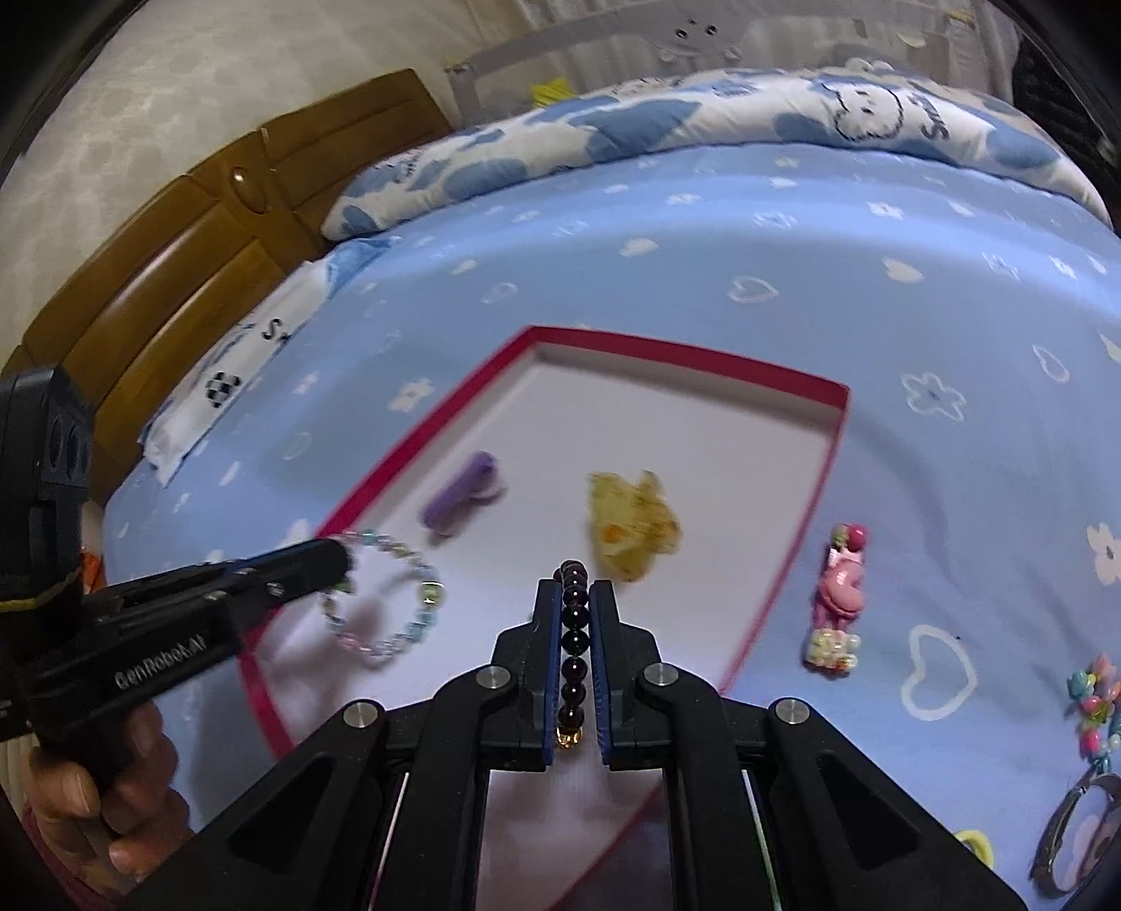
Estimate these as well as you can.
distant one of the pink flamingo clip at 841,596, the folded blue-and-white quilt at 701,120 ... the folded blue-and-white quilt
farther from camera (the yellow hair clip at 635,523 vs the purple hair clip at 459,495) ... the purple hair clip
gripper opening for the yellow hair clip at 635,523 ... 0.039 m
